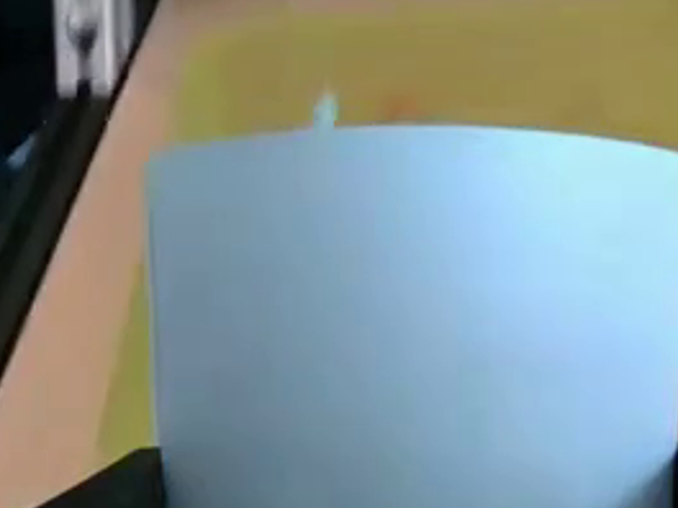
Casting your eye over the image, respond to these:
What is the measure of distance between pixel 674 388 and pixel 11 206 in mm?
208

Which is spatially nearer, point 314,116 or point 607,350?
point 607,350

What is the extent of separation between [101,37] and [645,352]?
24.1 centimetres

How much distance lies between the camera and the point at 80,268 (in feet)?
0.757

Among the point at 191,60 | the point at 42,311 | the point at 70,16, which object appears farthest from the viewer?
the point at 70,16

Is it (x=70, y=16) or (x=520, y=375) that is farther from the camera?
(x=70, y=16)

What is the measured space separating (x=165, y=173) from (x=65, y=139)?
18.5cm

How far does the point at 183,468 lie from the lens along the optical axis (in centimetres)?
9.3

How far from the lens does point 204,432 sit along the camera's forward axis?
0.089m

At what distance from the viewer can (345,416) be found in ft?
0.267

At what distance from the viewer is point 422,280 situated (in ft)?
0.264

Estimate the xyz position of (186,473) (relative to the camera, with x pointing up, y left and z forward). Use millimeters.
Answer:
(-25, 17, 92)

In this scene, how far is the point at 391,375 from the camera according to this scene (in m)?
0.081

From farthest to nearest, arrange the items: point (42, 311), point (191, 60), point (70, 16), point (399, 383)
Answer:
point (70, 16) > point (191, 60) > point (42, 311) > point (399, 383)

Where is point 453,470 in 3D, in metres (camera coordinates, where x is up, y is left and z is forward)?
(-0.022, -0.011, 0.080)

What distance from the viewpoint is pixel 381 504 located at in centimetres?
8.0

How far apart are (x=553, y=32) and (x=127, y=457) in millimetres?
196

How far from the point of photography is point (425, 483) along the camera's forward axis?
0.080 m

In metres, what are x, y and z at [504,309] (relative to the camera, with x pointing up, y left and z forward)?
(-0.006, -0.016, 0.081)

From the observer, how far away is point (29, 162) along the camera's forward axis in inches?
10.31

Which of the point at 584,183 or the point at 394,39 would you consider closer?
the point at 584,183

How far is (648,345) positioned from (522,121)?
0.566 feet
